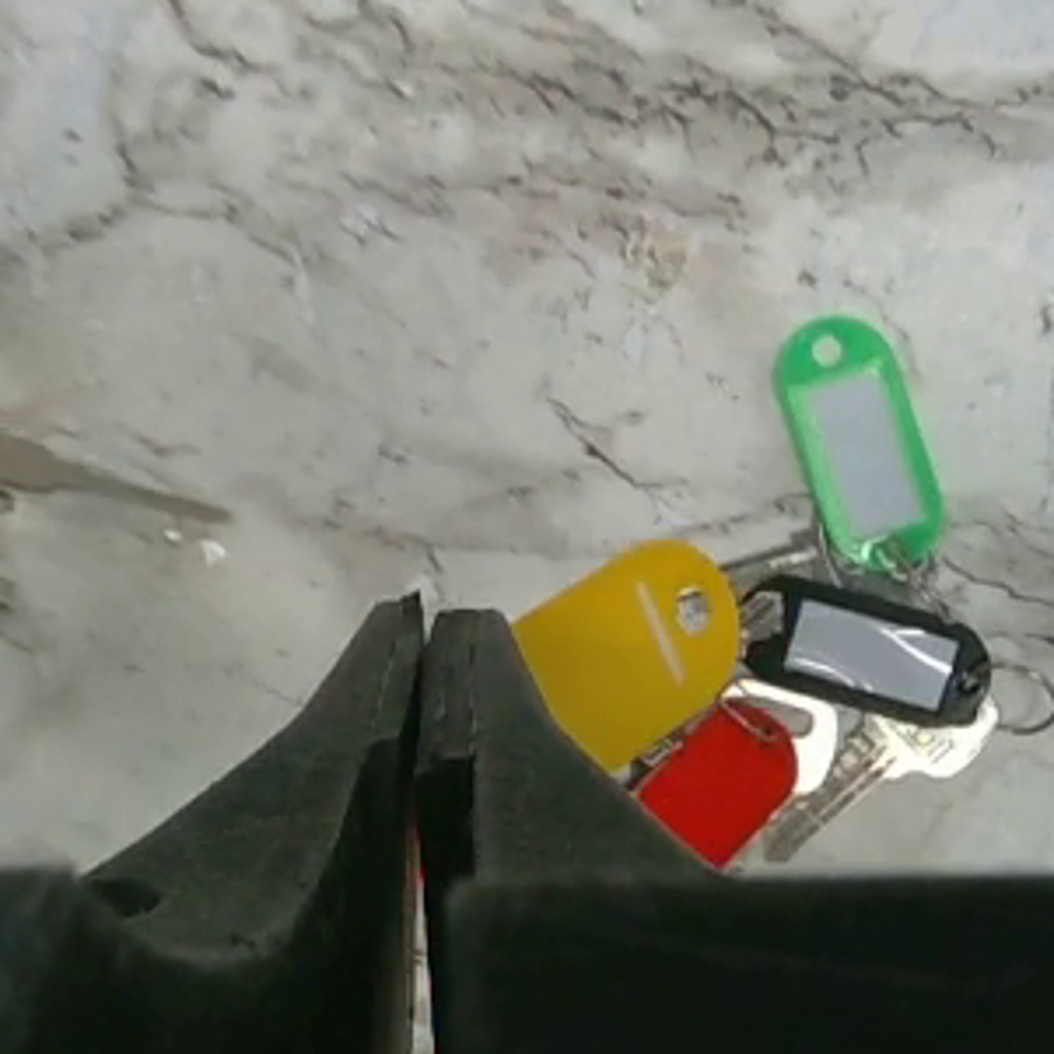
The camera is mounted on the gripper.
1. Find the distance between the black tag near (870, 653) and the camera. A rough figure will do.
26cm
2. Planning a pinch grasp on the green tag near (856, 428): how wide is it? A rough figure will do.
2cm
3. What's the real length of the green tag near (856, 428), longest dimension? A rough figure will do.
5cm
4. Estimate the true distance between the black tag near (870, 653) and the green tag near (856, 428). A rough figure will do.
4cm
